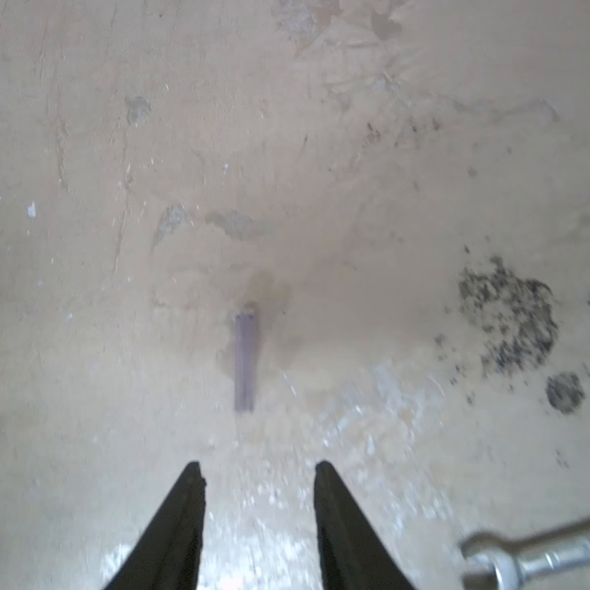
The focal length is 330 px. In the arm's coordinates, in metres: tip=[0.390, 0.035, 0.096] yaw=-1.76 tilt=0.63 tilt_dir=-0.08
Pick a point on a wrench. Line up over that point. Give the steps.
Wrench: pixel (526, 564)
Going straight down, the gripper lands at: (271, 423)
Gap right in the image ≈ 0.122 m
Gap up in the image ≈ -0.057 m
Image right, in the arm's axes = (cos(yaw), sin(yaw)) = (cos(-1.76), sin(-1.76)) = (-0.188, -0.982)
Image up, in the arm's axes = (-sin(yaw), cos(yaw)) = (0.982, -0.188)
Move = gap right × image right + gap up × image up = 0.122 × (-0.188, -0.982) + (-0.057) × (0.982, -0.188) = (-0.079, -0.109) m
New position = tip + move = (0.390, 0.035) + (-0.079, -0.109) = (0.311, -0.074) m
Distance to move = √((-0.079)² + (-0.109)²) = 0.135 m
Lined up to begin with (within 0.02 m)? 0.135 ≥ 0.02, so no
